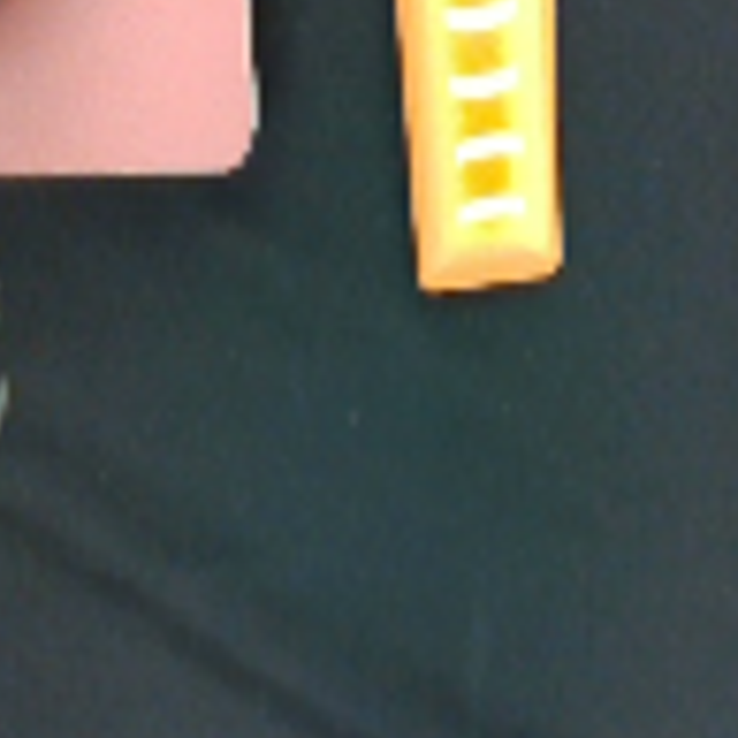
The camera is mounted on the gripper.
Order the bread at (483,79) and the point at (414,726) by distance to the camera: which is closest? The bread at (483,79) is closer.
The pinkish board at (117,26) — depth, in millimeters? Its depth is about 274 millimeters.
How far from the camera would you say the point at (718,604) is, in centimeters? 37.9 centimeters from the camera.
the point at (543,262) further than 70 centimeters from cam Nope.
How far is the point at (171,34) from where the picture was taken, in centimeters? Around 27.4 centimeters.
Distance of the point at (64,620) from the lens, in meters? 0.381 meters.
